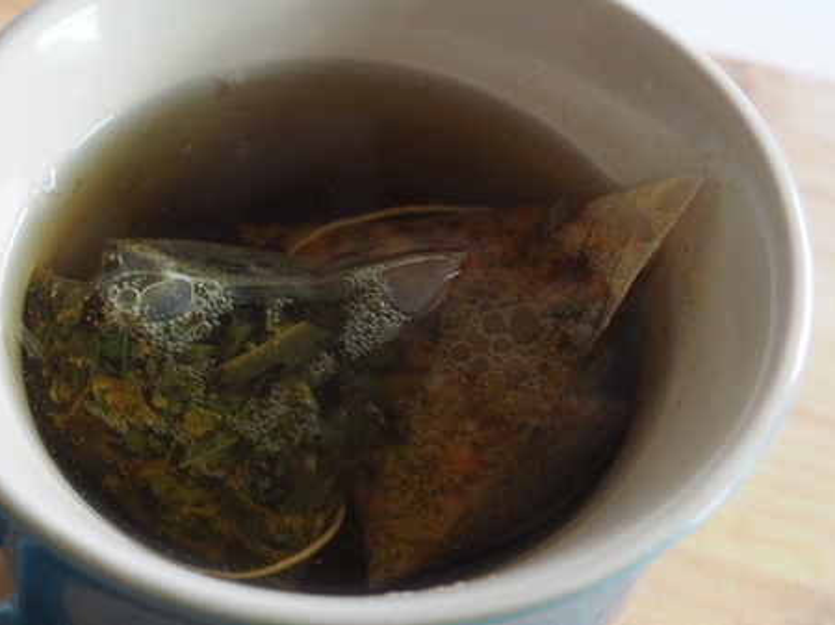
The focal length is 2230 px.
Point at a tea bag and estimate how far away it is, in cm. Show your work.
Location: (498, 369)
Opposite edges: (405, 577), (594, 199)
Apparent span = sqrt((594 - 405)^2 + (577 - 199)^2) = 423 px
Physical span: about 4.9 cm
Distance from the camera = focal length * physical span / apparent span = 2230 * 4.9 / 423 = 25.8 cm
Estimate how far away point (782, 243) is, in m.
0.230
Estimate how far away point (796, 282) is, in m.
0.226
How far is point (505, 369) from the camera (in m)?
0.258
